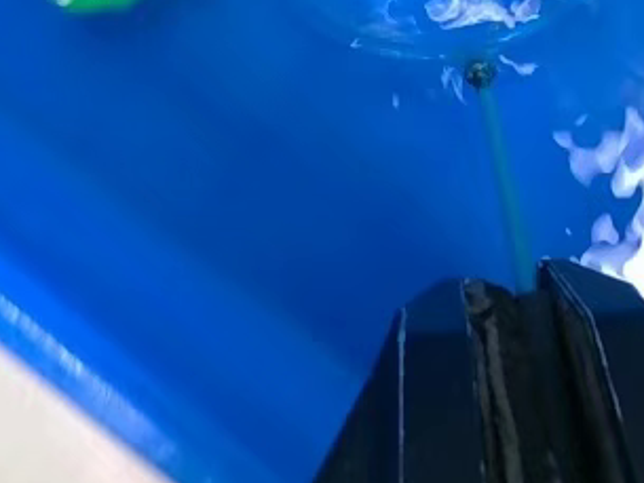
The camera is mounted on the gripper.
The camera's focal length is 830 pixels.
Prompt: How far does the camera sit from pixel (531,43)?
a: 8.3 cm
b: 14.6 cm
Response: b

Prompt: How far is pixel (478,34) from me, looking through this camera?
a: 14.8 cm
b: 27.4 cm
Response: a

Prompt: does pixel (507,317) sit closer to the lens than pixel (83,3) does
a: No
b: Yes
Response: b

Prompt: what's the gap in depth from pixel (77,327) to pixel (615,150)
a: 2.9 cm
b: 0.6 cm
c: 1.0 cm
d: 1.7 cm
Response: a

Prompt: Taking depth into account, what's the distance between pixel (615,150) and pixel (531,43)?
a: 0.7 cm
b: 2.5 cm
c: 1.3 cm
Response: b

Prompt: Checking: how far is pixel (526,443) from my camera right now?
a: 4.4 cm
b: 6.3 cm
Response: b

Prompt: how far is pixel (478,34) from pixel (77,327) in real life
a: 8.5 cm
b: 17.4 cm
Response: a

